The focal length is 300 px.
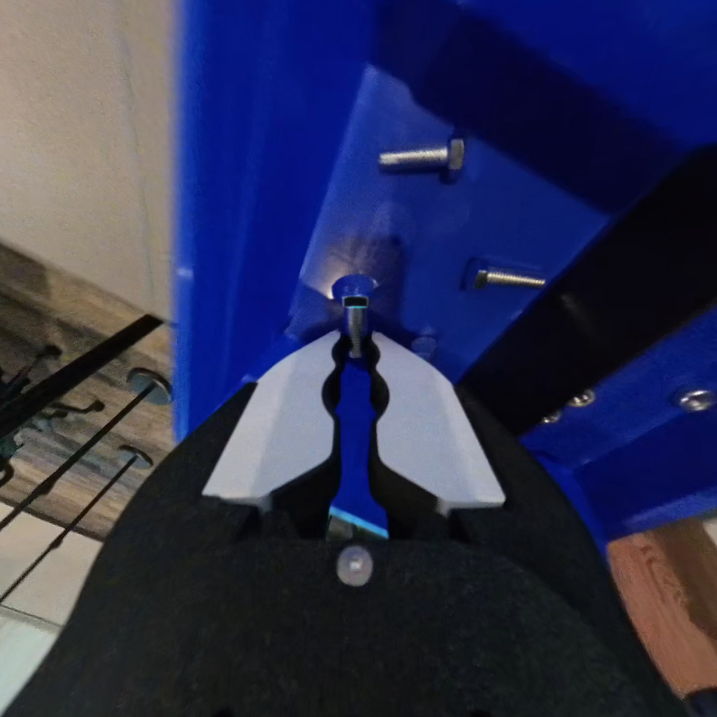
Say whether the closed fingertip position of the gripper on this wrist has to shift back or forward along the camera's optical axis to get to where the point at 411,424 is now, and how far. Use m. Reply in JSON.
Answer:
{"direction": "back", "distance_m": 0.062}

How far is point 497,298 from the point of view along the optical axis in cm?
17.6

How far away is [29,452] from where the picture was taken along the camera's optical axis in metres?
2.44

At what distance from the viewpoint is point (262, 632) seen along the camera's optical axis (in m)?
0.04

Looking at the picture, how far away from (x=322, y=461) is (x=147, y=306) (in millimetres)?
241

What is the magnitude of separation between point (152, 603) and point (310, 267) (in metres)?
0.17

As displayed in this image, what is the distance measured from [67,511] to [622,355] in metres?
4.74

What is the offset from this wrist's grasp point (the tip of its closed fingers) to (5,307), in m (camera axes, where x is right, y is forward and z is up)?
(-1.666, 1.275, 0.232)

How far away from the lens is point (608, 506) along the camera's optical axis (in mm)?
217

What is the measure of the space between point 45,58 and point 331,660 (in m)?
0.27

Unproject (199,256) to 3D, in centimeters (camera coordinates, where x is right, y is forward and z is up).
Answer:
(-4.8, 9.1, 3.1)

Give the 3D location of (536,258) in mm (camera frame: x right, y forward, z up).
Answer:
(94, 159, 53)

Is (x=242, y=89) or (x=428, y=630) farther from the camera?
(x=242, y=89)

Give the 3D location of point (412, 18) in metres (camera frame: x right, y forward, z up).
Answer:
(0.021, 0.116, 0.131)

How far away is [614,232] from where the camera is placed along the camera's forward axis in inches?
5.49

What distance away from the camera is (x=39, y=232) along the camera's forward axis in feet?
0.71

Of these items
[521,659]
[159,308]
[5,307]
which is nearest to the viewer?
[521,659]

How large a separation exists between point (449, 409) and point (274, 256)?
106 millimetres

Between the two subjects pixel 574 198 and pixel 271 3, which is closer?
pixel 271 3

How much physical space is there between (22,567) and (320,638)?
498.5 cm

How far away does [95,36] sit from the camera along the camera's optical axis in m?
0.14

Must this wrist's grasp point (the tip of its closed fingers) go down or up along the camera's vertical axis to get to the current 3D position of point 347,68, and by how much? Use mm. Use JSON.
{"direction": "up", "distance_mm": 100}

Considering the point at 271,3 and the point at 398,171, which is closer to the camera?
the point at 271,3

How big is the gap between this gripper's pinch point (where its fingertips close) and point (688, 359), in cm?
19.6

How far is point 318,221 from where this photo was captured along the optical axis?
17.0 cm

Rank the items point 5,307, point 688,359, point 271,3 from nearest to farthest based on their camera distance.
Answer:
1. point 271,3
2. point 688,359
3. point 5,307

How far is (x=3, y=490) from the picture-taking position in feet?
10.43
